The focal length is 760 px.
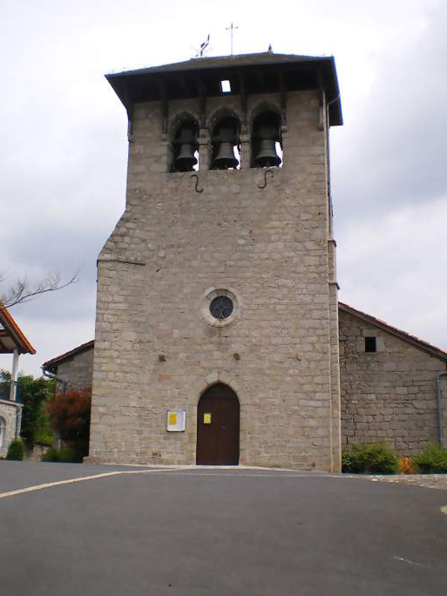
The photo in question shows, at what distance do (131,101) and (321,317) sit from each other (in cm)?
815

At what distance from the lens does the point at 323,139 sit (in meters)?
19.5

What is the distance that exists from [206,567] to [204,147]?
15144 millimetres

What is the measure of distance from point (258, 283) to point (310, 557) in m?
12.4

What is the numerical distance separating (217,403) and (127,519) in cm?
1063

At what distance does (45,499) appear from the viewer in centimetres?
898

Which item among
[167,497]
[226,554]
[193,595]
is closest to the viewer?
[193,595]

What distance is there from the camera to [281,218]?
19.3 m

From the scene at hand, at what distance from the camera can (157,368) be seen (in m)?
18.9

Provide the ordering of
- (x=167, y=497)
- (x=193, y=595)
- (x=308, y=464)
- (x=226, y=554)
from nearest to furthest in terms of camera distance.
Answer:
(x=193, y=595)
(x=226, y=554)
(x=167, y=497)
(x=308, y=464)

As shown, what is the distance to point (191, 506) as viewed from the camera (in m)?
8.91

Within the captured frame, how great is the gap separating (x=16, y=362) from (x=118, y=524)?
21585 millimetres

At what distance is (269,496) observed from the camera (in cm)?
979

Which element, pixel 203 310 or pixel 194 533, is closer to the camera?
pixel 194 533

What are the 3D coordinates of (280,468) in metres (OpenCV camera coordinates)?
(1.32, 3.97, 17.70)

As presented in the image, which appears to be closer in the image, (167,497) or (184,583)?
(184,583)

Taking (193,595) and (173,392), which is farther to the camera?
(173,392)

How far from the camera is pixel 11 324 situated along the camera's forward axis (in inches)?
1099

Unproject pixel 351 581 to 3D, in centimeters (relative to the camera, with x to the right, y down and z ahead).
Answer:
(105, 231, 620)

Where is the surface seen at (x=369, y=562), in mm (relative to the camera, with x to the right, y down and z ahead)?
(1297, 2355, 6765)

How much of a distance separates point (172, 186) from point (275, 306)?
4337 millimetres

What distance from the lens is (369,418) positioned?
20377 millimetres

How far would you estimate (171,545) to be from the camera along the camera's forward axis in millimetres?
7057
